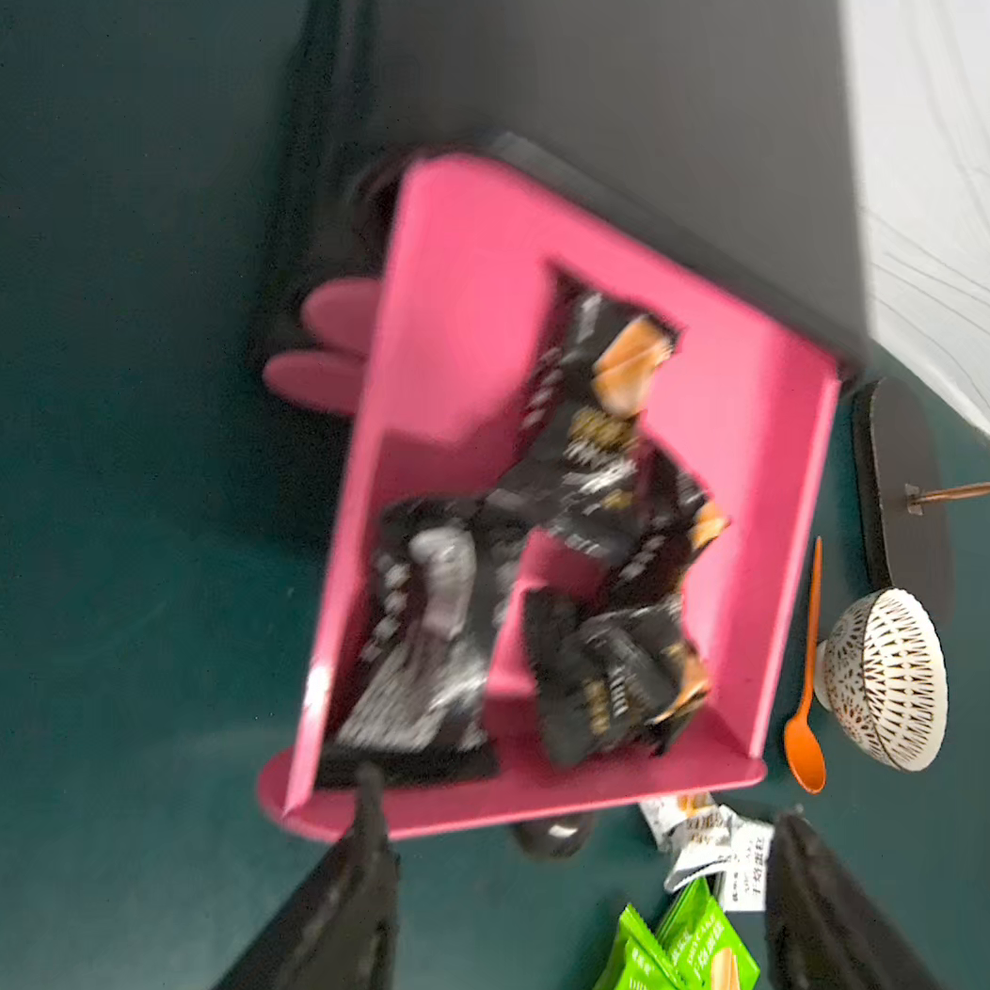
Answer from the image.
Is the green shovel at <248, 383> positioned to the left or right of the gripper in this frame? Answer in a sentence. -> This image doesn't seem to have a green shovel in it.
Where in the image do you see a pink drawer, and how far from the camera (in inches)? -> <464, 338>, 7.4 in
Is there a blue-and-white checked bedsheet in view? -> no
